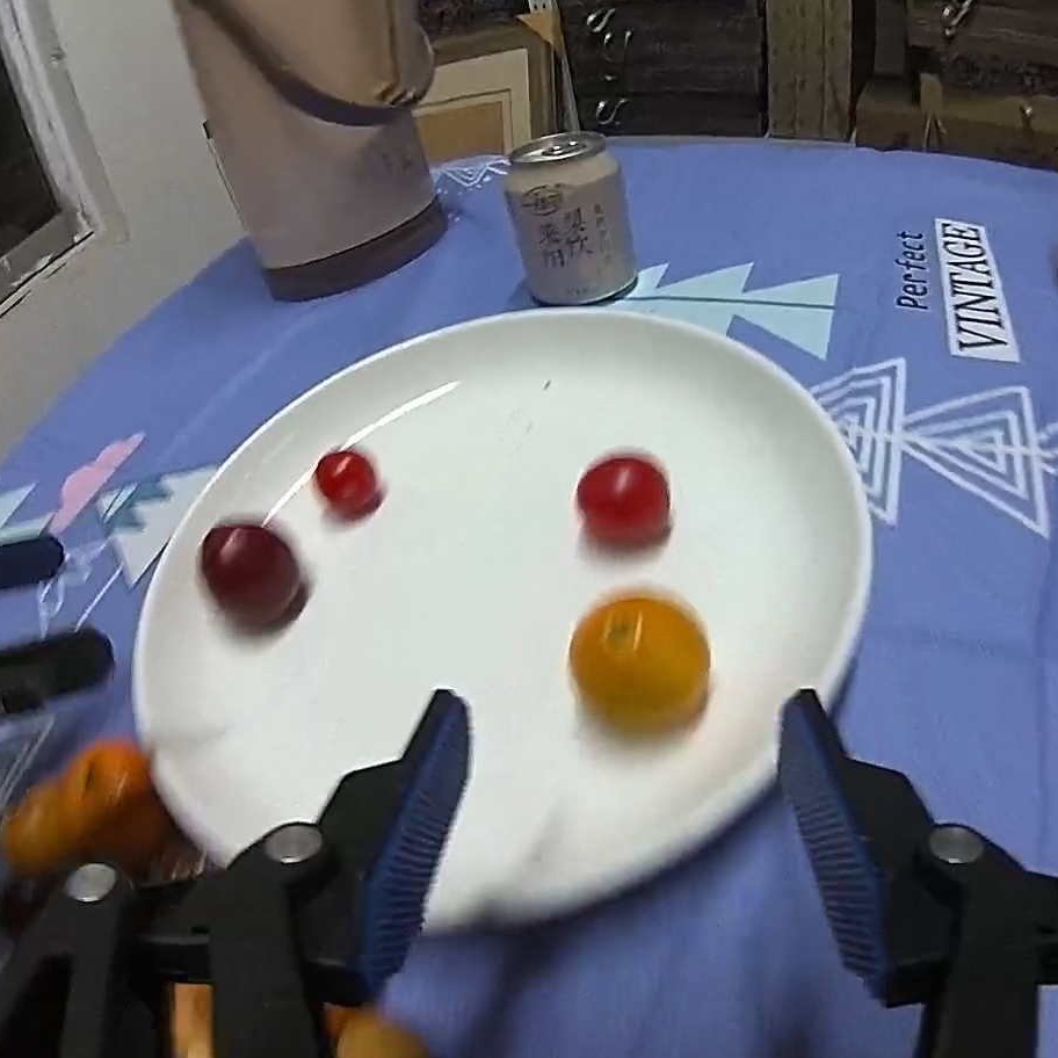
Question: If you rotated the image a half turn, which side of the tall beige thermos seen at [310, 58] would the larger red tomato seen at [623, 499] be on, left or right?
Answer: Left.

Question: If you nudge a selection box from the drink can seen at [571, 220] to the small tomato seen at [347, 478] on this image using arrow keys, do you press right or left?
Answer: Left.

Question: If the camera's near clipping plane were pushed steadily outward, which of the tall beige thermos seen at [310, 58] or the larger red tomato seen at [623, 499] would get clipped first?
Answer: The larger red tomato.

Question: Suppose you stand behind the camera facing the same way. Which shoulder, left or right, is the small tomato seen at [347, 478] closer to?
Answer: Left.

